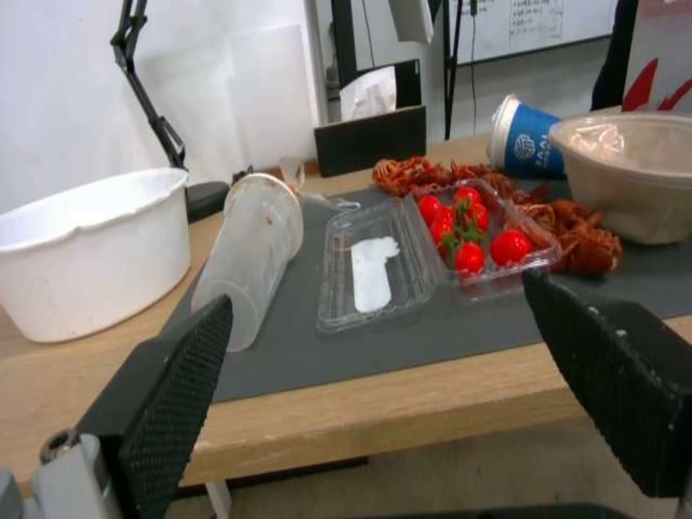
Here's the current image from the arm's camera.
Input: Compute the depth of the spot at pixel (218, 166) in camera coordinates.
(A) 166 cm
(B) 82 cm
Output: (B) 82 cm
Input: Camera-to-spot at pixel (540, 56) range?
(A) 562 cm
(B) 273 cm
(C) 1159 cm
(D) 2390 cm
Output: (B) 273 cm
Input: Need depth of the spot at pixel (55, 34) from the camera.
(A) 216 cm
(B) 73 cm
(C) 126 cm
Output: (B) 73 cm
